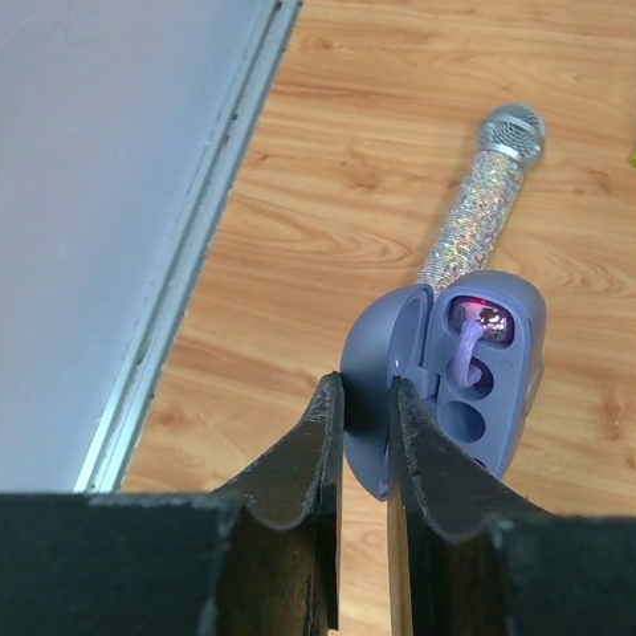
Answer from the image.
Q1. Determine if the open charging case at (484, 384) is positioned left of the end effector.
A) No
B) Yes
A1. A

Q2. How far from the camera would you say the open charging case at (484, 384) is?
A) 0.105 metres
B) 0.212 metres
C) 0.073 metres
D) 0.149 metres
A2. D

